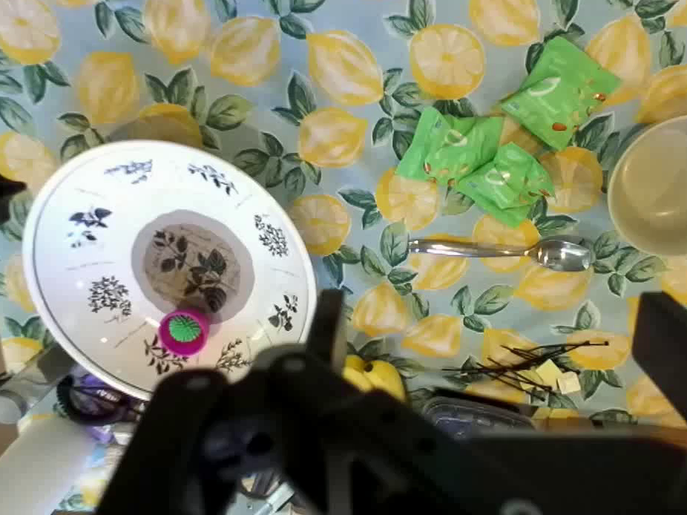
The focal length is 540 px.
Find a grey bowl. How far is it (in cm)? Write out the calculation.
Pixel: (685, 185)
Edge pixels: (684, 116), (684, 254)
Span in pixels = 254 - 116 = 138 px
Real span: about 14.1 cm
Distance = focal length * real span / span in pixels = 540 * 14.1 / 138 = 55.2 cm
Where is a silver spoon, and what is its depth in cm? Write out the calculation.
Pixel: (485, 249)
Edge pixels: (429, 254), (591, 254)
Span in pixels = 591 - 429 = 162 px
Real span: about 18.7 cm
Distance = focal length * real span / span in pixels = 540 * 18.7 / 162 = 62.3 cm
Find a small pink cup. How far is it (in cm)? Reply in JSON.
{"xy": [182, 332], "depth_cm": 66.7}
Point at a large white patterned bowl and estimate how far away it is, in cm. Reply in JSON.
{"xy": [100, 225], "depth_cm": 63.9}
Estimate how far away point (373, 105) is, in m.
0.586
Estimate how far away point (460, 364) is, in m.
0.701
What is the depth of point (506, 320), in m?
0.672
